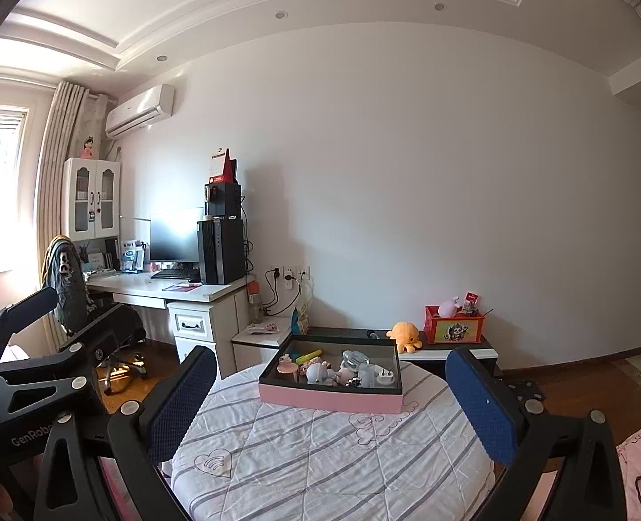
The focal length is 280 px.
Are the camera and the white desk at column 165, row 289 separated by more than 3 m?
no

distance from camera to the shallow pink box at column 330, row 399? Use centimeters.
46.9

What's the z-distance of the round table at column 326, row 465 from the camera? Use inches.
12.9

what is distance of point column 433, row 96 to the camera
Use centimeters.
144.5

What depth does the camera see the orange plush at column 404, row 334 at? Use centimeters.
134.1

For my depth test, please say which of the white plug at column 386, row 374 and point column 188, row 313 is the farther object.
point column 188, row 313

